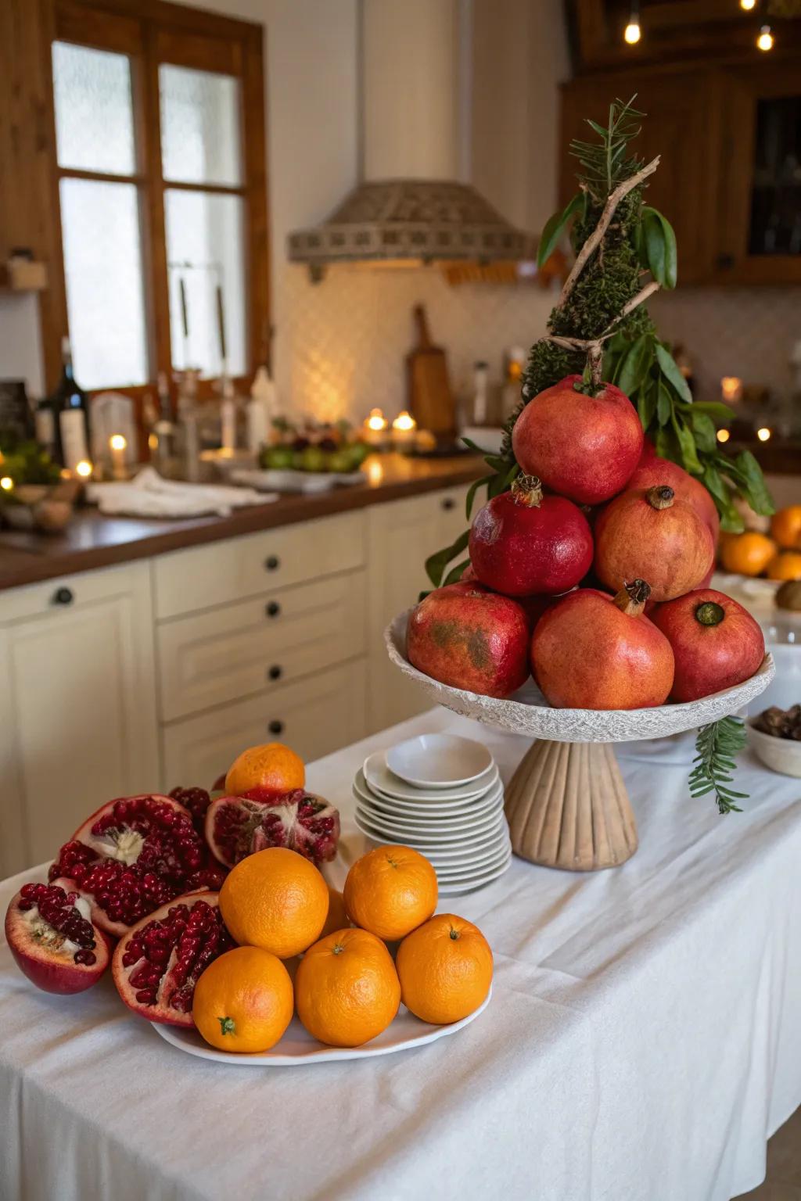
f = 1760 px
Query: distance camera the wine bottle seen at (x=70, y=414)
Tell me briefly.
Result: Approximately 12.7 ft.
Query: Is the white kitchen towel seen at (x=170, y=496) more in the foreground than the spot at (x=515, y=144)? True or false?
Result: True.
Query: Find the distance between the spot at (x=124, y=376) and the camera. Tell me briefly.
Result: 14.2 ft, roughly.
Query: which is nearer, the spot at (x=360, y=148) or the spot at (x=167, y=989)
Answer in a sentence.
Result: It's the spot at (x=167, y=989).
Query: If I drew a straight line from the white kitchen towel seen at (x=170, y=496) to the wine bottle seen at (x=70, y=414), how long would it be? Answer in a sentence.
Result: I get 1.1 ft.
